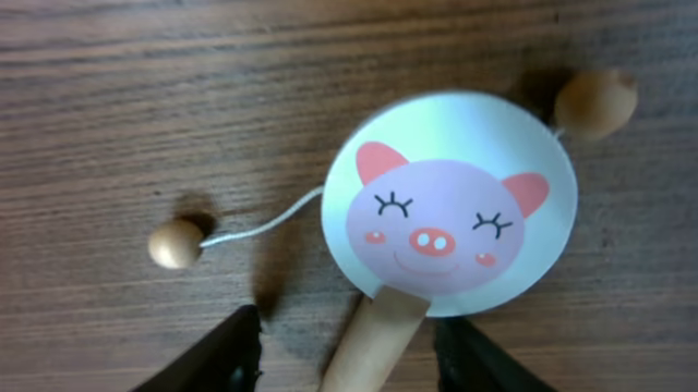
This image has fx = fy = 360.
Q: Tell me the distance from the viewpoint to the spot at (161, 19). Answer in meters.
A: about 0.070m
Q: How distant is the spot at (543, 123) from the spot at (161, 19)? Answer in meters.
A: about 0.081m
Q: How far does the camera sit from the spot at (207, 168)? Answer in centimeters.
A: about 8.5cm
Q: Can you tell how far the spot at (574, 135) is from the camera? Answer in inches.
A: about 2.8in
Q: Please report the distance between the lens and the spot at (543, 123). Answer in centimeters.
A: about 7.4cm
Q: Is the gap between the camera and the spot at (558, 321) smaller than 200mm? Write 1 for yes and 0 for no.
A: 1
